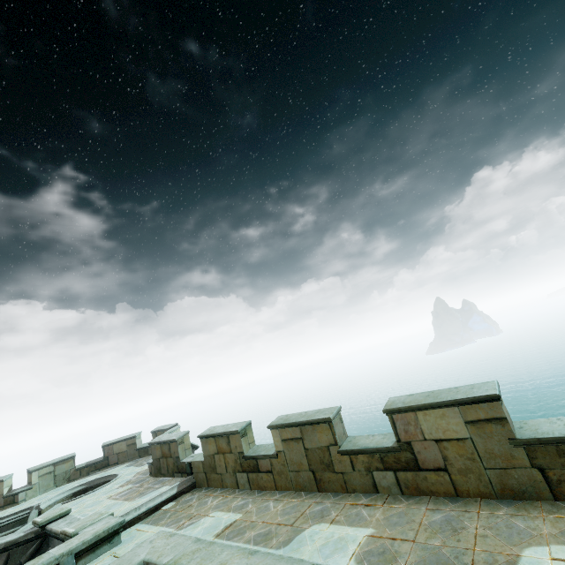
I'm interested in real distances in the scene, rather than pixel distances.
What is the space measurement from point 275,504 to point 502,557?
5.26 m

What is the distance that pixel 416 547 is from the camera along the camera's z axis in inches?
184

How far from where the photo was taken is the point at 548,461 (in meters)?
4.89

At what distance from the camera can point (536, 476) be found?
4973 mm

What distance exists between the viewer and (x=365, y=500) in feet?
21.3

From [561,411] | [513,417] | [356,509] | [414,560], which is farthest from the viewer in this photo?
[513,417]

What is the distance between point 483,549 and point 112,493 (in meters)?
13.8

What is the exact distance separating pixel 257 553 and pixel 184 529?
14.3 feet

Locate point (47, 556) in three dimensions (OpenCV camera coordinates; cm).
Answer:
(-588, 685, 705)

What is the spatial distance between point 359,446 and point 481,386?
10.3ft

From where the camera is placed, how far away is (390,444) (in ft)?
21.5

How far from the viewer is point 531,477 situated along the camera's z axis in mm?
5016

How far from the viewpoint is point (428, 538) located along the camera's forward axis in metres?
4.79

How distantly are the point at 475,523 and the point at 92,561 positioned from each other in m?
9.22

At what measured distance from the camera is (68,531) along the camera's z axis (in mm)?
8156

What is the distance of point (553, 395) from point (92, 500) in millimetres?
105632

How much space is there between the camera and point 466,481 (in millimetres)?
5586

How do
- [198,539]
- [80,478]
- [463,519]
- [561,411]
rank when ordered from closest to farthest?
[463,519] < [198,539] < [80,478] < [561,411]

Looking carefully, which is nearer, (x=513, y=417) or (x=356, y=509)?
(x=356, y=509)

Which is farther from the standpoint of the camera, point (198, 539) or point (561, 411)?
point (561, 411)

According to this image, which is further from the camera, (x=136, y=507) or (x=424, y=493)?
(x=136, y=507)

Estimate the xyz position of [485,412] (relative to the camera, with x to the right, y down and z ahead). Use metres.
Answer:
(3.92, 2.52, 5.46)

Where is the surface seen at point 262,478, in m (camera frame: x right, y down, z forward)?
(-0.62, 6.08, 8.78)
